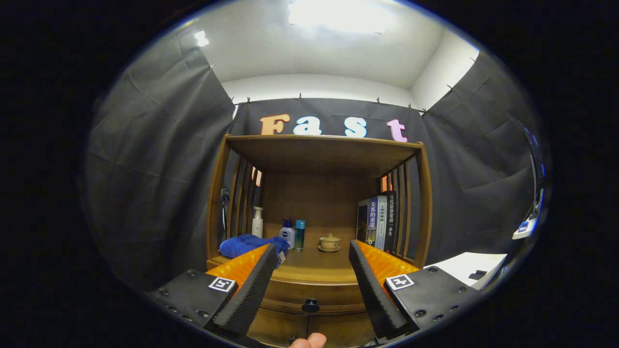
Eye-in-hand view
[request] Do you think pixel 420,205 or the saucer @ 330,250 is closer to the camera?
[reply] pixel 420,205
[request] Where along the depth axis is the small blue-capped bottle @ 287,234, counting from the camera (centimeters)?
[reply] 59.6cm
[request] Now determine: the blue cloth @ 244,244 or the white pump bottle @ 257,221, which is farther from the camera?
[reply] the white pump bottle
[request] Which of pixel 289,138 or pixel 324,99 is the shorter distance from the camera?
[reply] pixel 289,138
[request] Estimate the distance that separates the small blue-capped bottle @ 287,234 and the white pump bottle @ 257,221. In centimeters, please.
[reply] 13.8cm
[request] Less than 60cm between the lens and pixel 423,148? (Y/N)
[reply] Y
